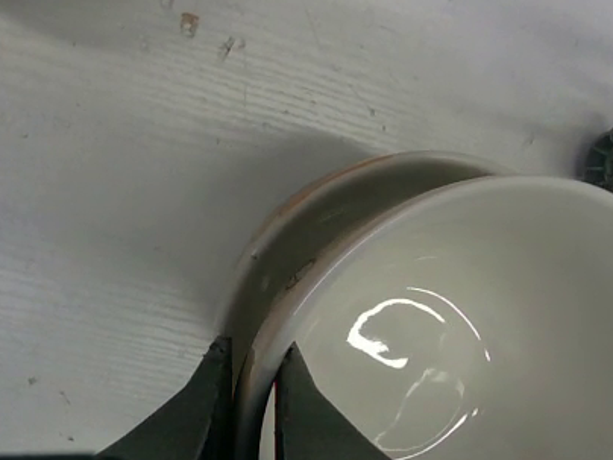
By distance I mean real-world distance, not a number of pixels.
(1) Quick check: how far is pixel <181, 377> from pixel <208, 233>? Roughly is fine. Spell it out.
Solution: five centimetres
(2) Distance of pixel <326, 313> from the lens? Roughly is fine. Spell it out.
Solution: seventeen centimetres
(3) What's the camera depth reading for pixel <219, 277>? Roughly is fine. Spell it out.
Solution: twenty-one centimetres
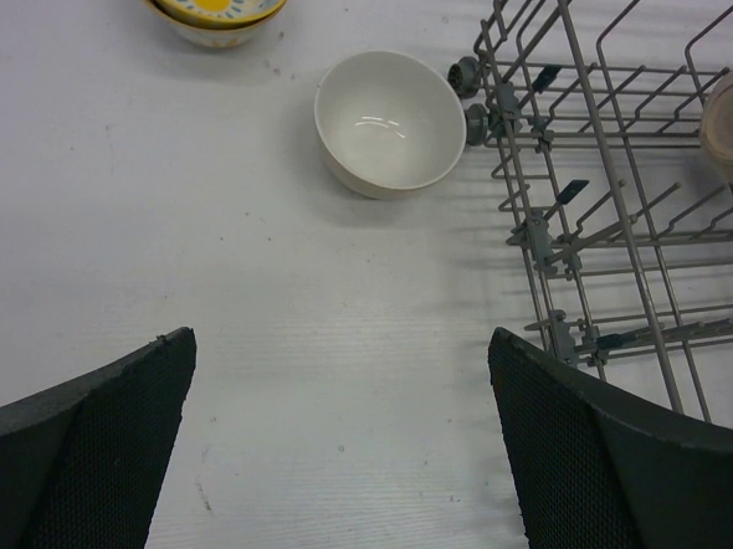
(4) Quick check: how far is pixel <240, 480> from pixel <266, 463>? Roughly is fine. Spell it out.
Solution: two centimetres
(5) Distance of pixel <588, 186> from the lens? Roughly is fine. Spell it out.
Solution: forty-six centimetres
(6) What's the camera depth reading for pixel <240, 480>? Roughly is fine. Spell it out.
Solution: thirty-two centimetres
